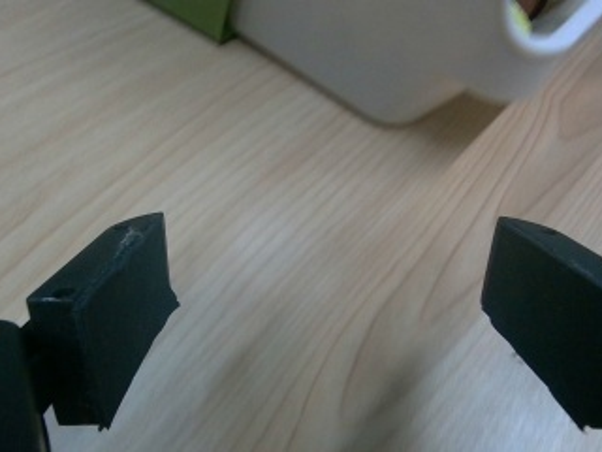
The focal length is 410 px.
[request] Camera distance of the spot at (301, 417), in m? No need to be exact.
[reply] Approx. 0.11 m.
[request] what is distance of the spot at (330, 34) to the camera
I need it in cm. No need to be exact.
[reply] Approx. 16 cm.
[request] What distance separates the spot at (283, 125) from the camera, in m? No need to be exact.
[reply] Approx. 0.18 m.
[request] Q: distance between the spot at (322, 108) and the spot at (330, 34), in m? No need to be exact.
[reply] Approx. 0.03 m.
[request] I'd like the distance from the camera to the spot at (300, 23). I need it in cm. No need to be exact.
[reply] Approx. 17 cm.
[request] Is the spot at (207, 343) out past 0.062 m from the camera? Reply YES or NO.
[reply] YES.
